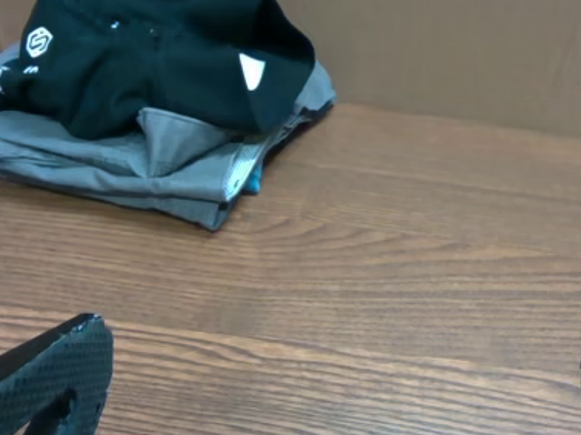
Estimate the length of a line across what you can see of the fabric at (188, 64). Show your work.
Real size ≈ 21.9 cm
Edge pixels: (31, 17), (296, 96)
Apparent size = sqrt((296 - 31)^2 + (96 - 17)^2) = 277 px
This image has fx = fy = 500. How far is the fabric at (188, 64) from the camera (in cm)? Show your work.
Depth = focal length * real size / apparent size = 500 * 21.9 / 277 = 39.5 cm
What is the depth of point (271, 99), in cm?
42.2
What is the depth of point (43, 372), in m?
0.075
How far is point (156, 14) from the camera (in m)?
0.447
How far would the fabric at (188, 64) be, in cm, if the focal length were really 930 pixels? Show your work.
Depth = focal length * real size / apparent size = 930 * 21.9 / 277 = 73.5 cm
